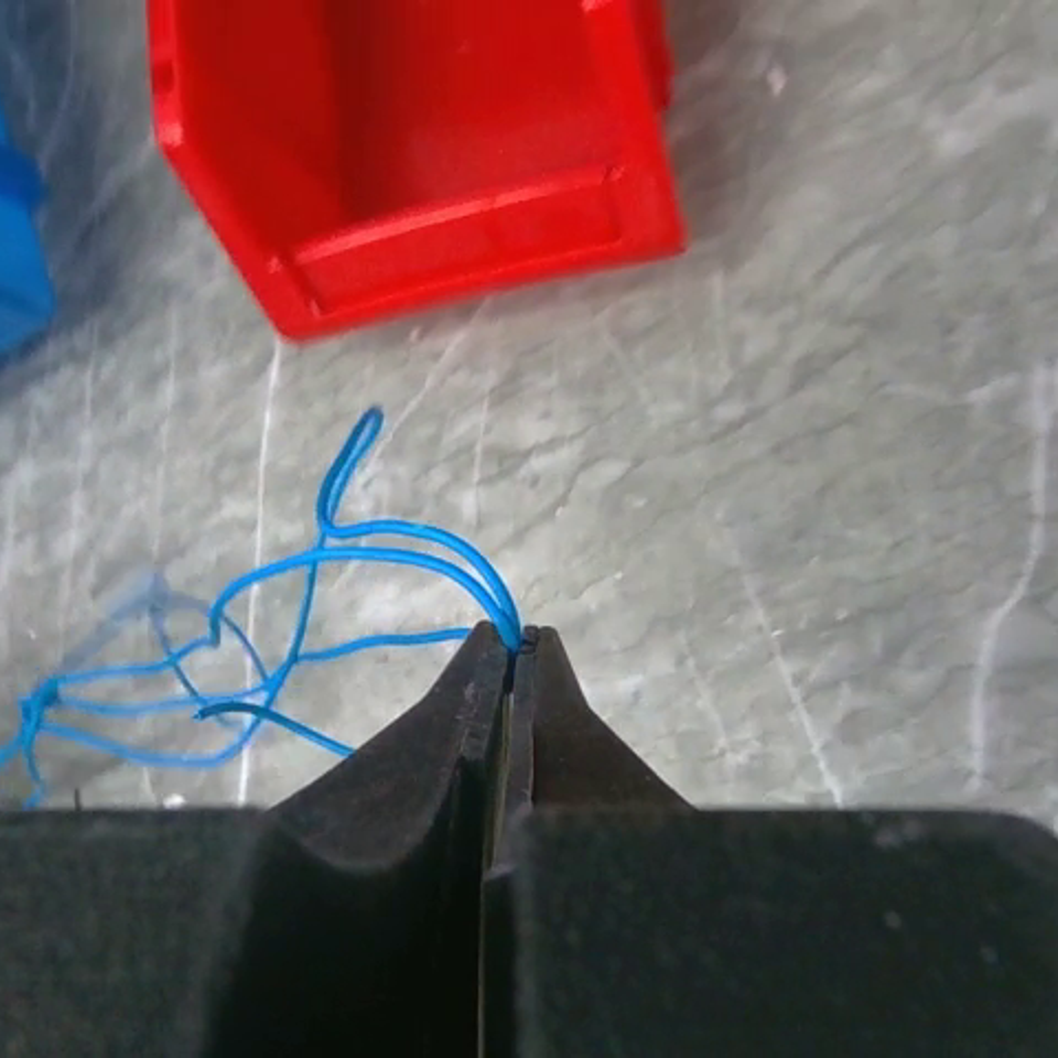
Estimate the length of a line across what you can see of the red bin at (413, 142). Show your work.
Physical size ≈ 12.5 cm
Opposite edges: (173, 169), (668, 169)
Size in the image = 668 − 173 = 495 px
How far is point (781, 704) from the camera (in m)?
0.26
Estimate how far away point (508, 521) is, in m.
0.29
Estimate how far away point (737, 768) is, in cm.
26.2
